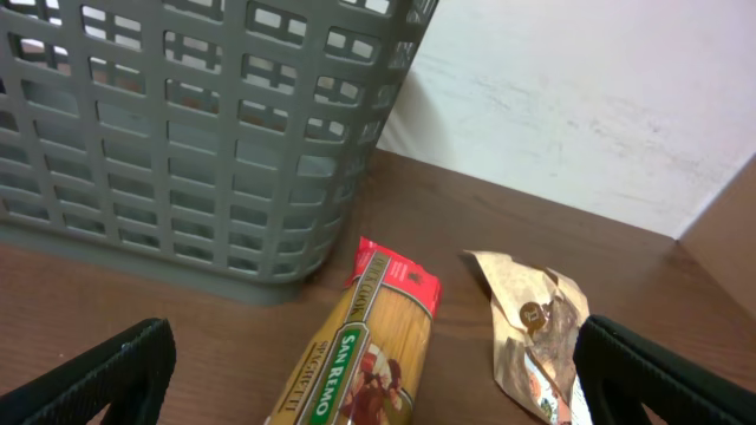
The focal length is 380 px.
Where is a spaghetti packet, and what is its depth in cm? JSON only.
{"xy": [352, 381], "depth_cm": 22.1}
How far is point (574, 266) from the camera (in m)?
0.492
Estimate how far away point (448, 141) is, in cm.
61.2
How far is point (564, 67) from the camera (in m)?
0.542
